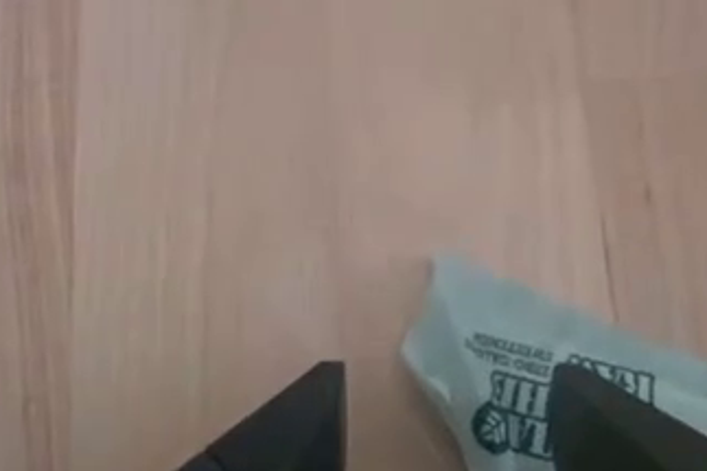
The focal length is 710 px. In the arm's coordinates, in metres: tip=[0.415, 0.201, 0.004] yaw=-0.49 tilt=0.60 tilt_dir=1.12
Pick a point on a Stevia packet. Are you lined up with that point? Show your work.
Stevia packet: at (515, 382)
Where the gripper would land if lowered vertically: (451, 412)
Gap right in the picture ≈ 0.011 m
Gap up in the picture ≈ 0.005 m
Picture right, in the arm's axes = (cos(yaw), sin(yaw)) = (cos(-0.49), sin(-0.49)) = (0.882, -0.471)
Picture up, in the arm's axes = (-sin(yaw), cos(yaw)) = (0.471, 0.882)
Move = gap right × picture right + gap up × picture up = 0.011 × (0.882, -0.471) + 0.005 × (0.471, 0.882) = (0.012, -0.001) m
Target = tip + move = (0.415, 0.201) + (0.012, -0.001) = (0.427, 0.200) m
Distance to move = √(0.012² + (-0.001)²) = 0.012 m
Lined up (within 0.02 m)? 0.012 < 0.02, so yes
